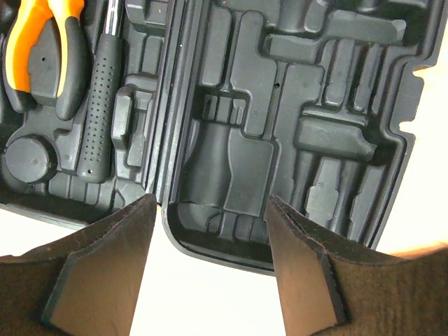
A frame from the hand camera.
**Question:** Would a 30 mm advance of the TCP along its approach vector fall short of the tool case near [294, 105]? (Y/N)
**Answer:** Y

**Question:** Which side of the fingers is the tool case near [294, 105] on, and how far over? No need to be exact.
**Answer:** 2 in right

